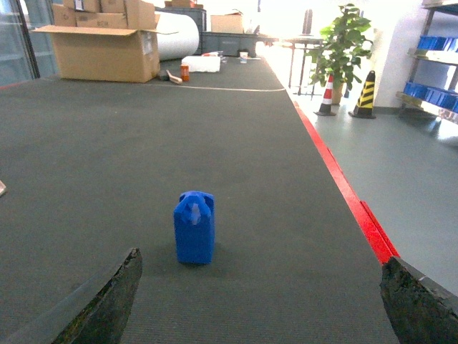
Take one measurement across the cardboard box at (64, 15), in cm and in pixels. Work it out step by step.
Actual size: about 9.0 cm
Endpoints: (54, 15), (74, 15)
Size in the image = 74 - 54 = 20 px
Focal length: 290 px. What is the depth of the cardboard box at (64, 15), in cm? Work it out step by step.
Depth = focal length * actual size / size in the image = 290 * 9.0 / 20 = 130.5 cm
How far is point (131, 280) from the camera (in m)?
0.092
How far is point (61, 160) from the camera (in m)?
0.646
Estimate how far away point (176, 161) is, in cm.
66.5
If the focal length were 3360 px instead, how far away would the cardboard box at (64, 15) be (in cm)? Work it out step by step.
Depth = focal length * actual size / size in the image = 3360 * 9.0 / 20 = 1512.0 cm
